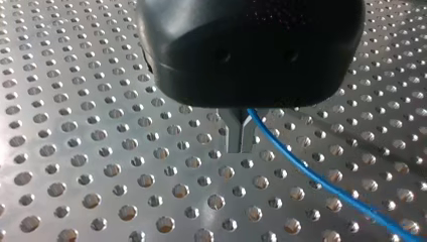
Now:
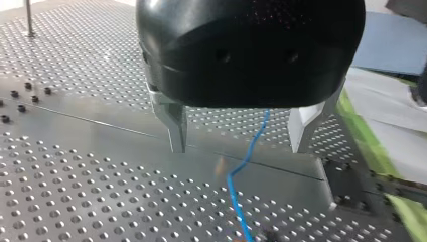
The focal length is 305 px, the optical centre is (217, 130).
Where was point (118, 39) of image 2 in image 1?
out of view
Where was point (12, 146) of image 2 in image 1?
out of view
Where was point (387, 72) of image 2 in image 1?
out of view
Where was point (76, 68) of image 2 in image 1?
out of view
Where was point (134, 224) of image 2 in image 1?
out of view
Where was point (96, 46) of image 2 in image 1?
out of view
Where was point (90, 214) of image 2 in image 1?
out of view
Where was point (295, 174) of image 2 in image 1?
out of view
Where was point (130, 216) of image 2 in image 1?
out of view
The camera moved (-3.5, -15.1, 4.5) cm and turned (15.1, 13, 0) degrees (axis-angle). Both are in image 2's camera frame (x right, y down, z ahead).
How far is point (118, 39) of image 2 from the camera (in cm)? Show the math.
In image 1: out of view, so can't triangulate
Estimated depth ≈ 71.9 cm
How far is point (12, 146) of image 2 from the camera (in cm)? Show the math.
In image 1: out of view, so can't triangulate
Estimated depth ≈ 34.4 cm
